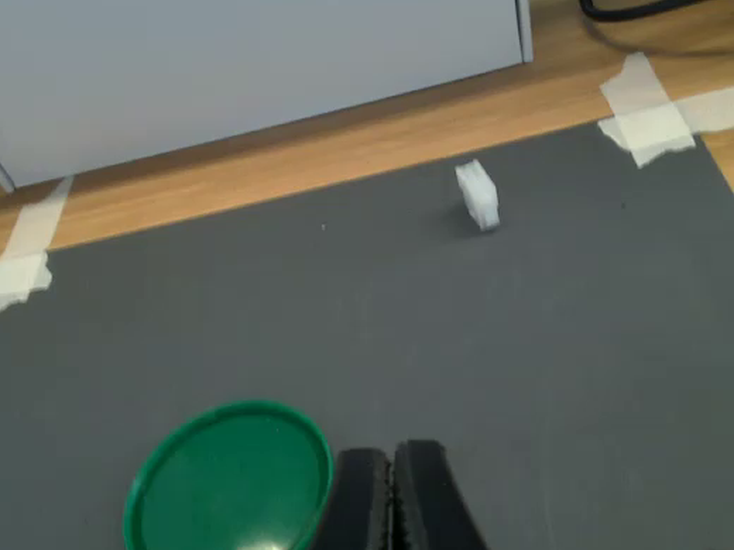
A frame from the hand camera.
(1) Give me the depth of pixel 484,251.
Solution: 41.7 cm
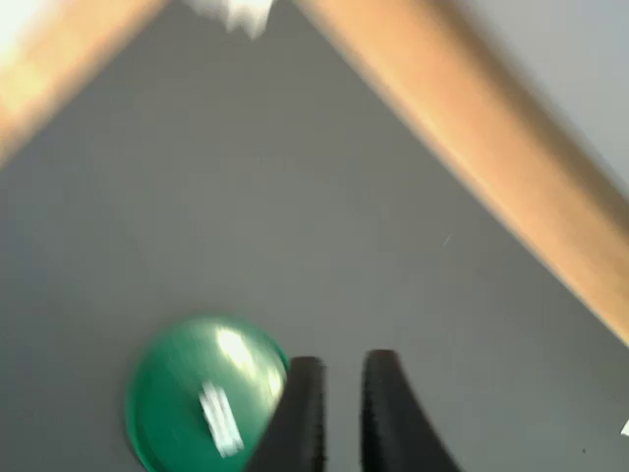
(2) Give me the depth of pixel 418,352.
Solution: 35.0 cm
